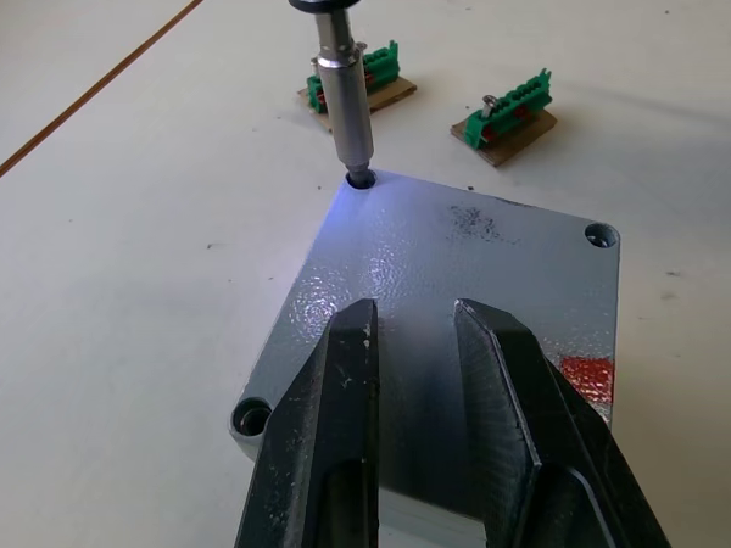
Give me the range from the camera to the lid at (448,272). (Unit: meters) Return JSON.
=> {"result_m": 0.113}
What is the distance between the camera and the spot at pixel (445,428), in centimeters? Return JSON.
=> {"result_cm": 9.0}
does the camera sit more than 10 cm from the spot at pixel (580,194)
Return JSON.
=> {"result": true}
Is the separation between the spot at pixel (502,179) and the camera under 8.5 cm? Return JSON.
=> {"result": false}
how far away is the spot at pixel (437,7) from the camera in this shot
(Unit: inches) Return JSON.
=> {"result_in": 10.5}
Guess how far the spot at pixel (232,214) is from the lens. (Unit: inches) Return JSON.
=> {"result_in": 7.5}
